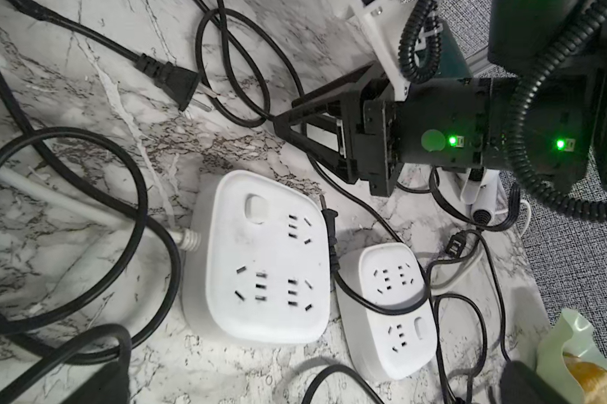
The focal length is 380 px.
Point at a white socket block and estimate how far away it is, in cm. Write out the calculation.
Location: (256, 270)
Opposite edges: (250, 345), (270, 180)
Span in pixels = √((270 - 250)² + (345 - 180)²) = 166 px
Real span ≈ 9.5 cm
Distance = focal length × real span / span in pixels = 380 × 9.5 / 166 = 21.7 cm
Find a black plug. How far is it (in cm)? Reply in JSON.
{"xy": [174, 79], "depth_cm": 24.5}
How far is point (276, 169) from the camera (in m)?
0.303
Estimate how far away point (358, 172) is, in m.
0.254
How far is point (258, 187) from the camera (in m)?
0.244
